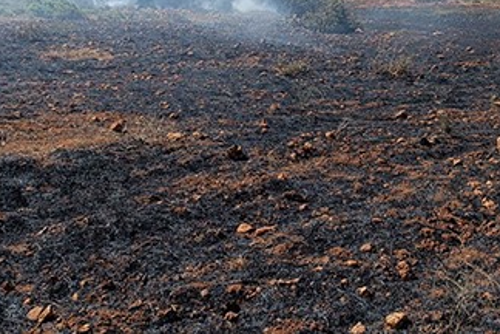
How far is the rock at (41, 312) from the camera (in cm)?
291.6
